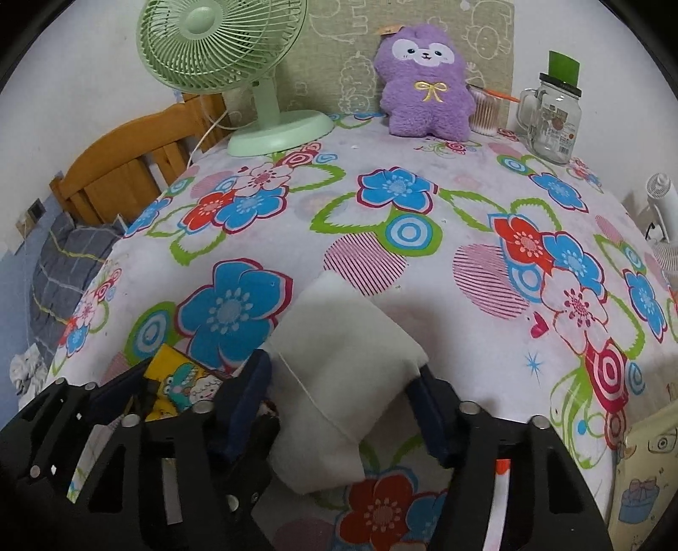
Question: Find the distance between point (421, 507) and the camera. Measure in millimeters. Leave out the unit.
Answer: 80

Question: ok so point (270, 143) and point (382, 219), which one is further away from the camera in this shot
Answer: point (270, 143)

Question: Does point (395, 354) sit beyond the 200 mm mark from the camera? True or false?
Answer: false

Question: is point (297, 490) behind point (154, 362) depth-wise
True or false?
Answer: false

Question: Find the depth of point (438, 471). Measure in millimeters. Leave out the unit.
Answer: 89

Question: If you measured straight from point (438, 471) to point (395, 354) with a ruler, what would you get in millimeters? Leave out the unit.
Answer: 60

